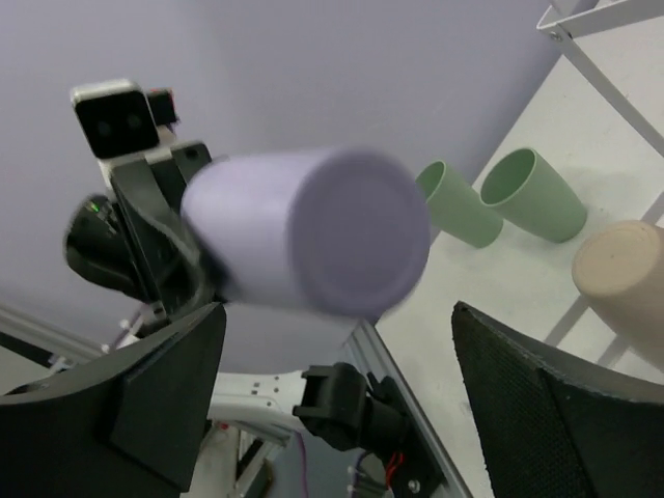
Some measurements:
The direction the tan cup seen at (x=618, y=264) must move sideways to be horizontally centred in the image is left.
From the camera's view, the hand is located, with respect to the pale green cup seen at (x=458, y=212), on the left.
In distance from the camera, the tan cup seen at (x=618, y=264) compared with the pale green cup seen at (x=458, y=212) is closer.
